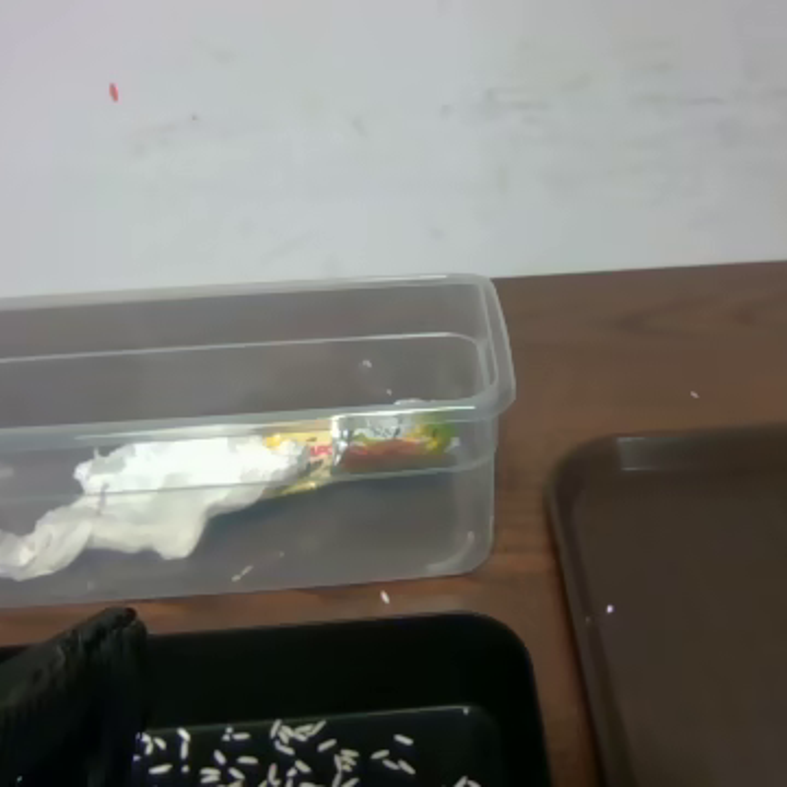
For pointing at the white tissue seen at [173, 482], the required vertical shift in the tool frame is down.
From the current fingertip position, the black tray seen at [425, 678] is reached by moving 2 cm to the left, 14 cm down and 12 cm forward.
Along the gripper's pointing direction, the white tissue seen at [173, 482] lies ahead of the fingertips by 16 cm.
